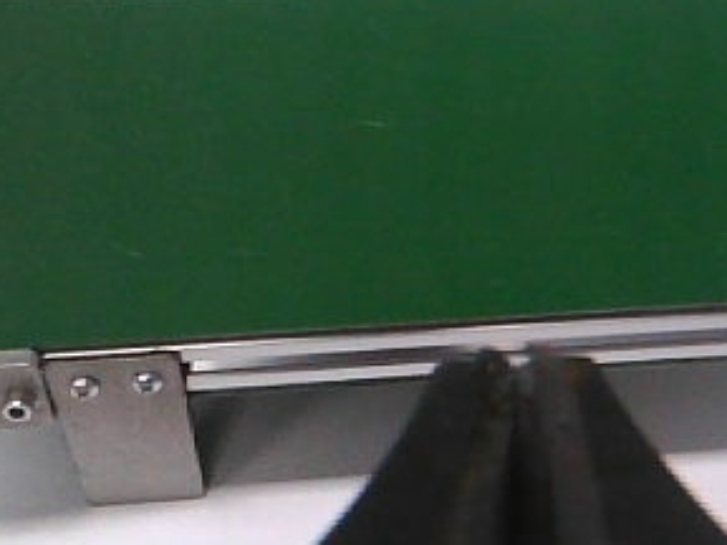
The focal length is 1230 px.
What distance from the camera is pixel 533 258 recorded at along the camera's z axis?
341mm

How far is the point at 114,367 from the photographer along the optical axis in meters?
0.328

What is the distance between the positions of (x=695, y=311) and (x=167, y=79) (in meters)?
0.179

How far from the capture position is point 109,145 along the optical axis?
376mm

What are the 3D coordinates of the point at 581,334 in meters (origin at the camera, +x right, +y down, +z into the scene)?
(0.058, 0.017, 0.328)

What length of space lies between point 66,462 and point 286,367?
91 millimetres

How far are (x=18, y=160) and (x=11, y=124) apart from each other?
16mm

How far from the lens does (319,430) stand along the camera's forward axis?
1.286ft

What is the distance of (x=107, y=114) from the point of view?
0.385 meters

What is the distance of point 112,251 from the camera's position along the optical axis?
34.8cm

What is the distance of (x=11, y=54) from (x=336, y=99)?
105 mm

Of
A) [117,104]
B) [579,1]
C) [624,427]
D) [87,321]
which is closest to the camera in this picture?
[624,427]

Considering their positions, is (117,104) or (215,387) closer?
(215,387)

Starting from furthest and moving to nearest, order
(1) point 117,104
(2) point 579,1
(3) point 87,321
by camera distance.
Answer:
(2) point 579,1 → (1) point 117,104 → (3) point 87,321

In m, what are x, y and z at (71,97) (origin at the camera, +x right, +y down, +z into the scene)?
(-0.089, -0.054, 0.390)

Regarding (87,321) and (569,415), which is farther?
(87,321)

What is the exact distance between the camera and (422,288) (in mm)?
336

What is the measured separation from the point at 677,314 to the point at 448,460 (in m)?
0.246

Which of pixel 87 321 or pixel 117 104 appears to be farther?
pixel 117 104

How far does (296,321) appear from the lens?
0.331 metres

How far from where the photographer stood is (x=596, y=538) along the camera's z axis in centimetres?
8.1

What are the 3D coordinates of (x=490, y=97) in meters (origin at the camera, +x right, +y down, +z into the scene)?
(0.040, -0.055, 0.385)

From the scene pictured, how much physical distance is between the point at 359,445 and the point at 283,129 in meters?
0.099
